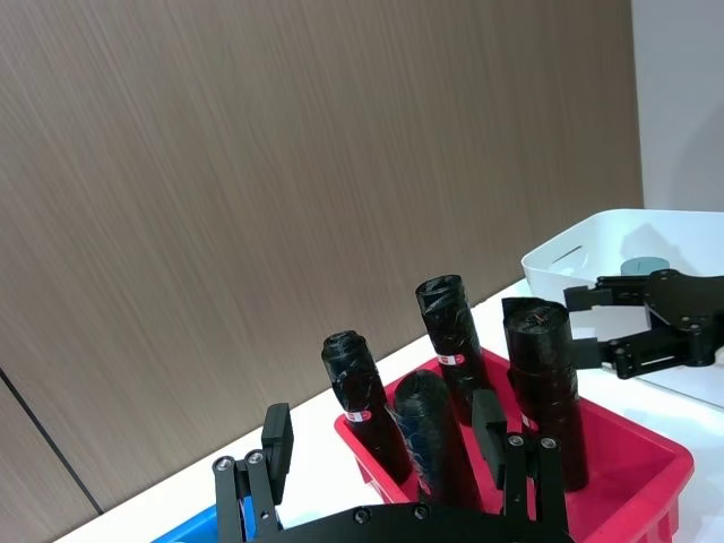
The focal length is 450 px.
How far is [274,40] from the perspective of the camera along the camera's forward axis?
508mm

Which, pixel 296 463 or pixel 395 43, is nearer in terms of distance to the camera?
pixel 296 463

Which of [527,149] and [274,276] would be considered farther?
[527,149]

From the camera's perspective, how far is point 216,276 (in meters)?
0.53

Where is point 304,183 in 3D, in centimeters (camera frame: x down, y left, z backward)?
(-10.1, 7.4, -55.7)

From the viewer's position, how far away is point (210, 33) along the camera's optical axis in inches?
18.85

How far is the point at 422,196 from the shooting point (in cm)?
63.7

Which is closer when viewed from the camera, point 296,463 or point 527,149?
point 296,463

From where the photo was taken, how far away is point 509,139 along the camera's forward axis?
68.9 centimetres

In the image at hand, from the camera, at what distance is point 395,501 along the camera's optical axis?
13.24 inches

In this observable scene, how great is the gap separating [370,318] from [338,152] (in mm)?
234

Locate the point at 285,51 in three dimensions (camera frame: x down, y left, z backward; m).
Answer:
(-0.249, 0.092, -0.516)

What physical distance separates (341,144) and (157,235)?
24.6 centimetres

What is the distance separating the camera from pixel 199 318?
0.53 meters

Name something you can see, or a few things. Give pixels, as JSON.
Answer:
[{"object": "pale lid", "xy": [646, 265]}]

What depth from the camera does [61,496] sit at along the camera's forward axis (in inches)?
19.51

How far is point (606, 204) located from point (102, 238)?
0.81 m

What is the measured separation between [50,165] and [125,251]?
0.354 ft
